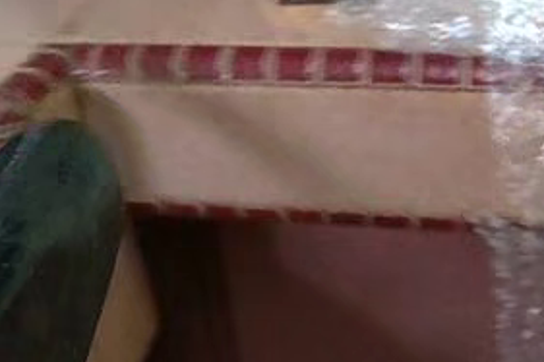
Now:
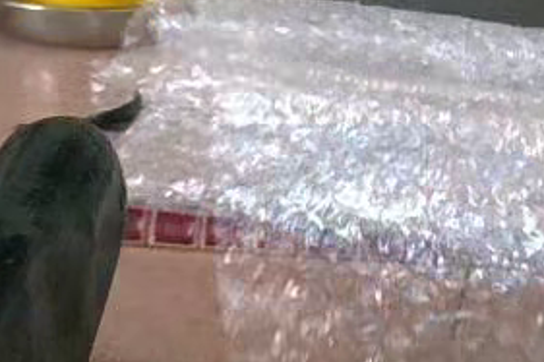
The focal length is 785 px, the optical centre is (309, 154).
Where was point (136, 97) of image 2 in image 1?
out of view
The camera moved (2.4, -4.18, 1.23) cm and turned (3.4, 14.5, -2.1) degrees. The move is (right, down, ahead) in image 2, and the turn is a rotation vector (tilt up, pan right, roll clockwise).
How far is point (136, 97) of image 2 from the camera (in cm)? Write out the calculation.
Match in image 1: out of view, so can't triangulate
Depth ≈ 33.8 cm
